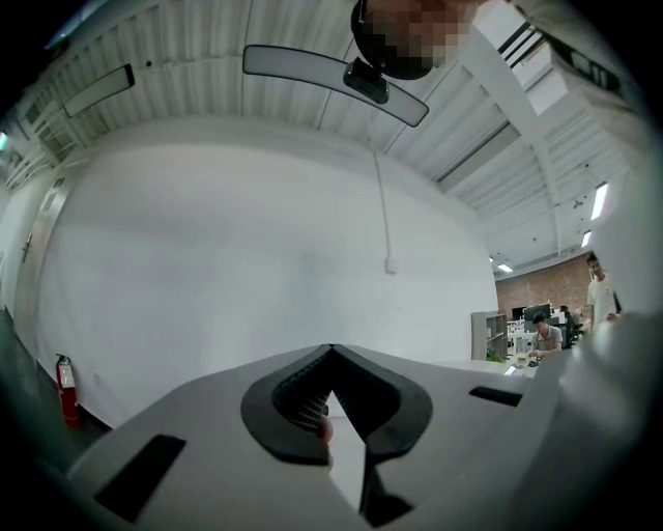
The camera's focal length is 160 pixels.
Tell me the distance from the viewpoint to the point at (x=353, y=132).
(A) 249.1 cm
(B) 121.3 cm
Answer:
(B)
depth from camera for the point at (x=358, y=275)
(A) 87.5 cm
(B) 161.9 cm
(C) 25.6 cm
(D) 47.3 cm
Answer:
(A)
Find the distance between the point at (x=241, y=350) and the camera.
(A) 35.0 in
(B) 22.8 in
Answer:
(B)
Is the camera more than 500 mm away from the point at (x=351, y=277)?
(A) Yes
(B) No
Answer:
(A)
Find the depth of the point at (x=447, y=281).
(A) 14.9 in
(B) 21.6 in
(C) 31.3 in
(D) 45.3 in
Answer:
(D)
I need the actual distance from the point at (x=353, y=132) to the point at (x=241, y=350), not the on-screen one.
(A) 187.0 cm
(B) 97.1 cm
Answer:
(A)
